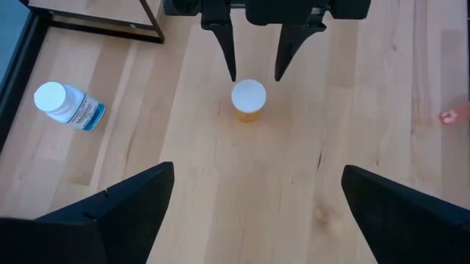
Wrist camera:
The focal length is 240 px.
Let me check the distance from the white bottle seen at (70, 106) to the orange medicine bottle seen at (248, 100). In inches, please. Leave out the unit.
9.1

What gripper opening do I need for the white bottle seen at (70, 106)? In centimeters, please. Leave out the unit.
4.9

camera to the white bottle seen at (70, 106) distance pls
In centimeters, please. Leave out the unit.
30.5

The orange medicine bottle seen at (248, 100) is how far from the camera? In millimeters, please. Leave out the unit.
309

